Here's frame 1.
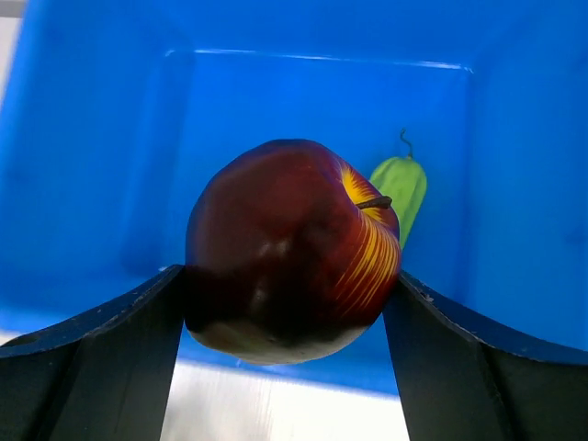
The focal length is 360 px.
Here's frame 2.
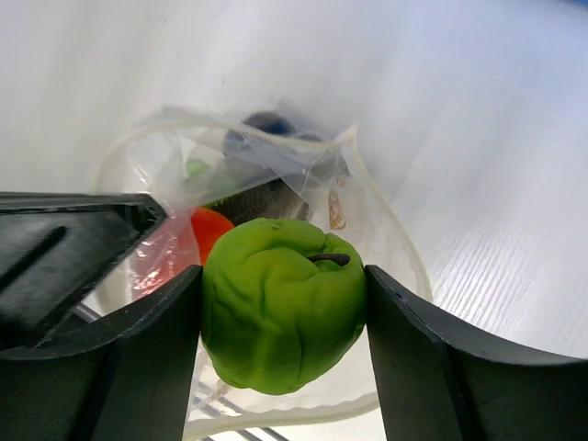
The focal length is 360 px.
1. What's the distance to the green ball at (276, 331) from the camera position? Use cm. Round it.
11
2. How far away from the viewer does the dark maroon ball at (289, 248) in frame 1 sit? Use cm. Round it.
10
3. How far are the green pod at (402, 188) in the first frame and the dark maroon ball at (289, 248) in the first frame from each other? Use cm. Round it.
20
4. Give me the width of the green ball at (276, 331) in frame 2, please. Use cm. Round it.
6
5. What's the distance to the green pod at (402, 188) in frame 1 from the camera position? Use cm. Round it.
28
